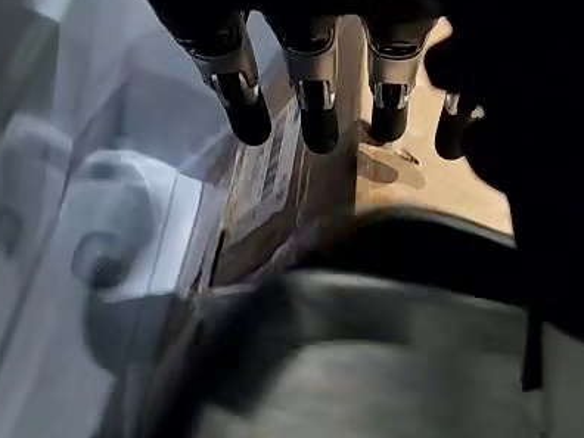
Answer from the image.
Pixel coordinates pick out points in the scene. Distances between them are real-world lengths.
The segment joining point x=494, y=397 and point x=375, y=289 has a length of 2.5 in.
From where the picture was taken, point x=519, y=322 is about 6.5 in away.
Point x=384, y=300 appears at a camera distance of 6.5 in.
Point x=272, y=301 appears at a camera distance of 6.7 in.
From the lens, point x=497, y=232 is about 7.3 in away.
distance from point x=519, y=322 to point x=344, y=289 is roughly 2.7 in
The photo places point x=494, y=397 at a depth of 6.5 in.
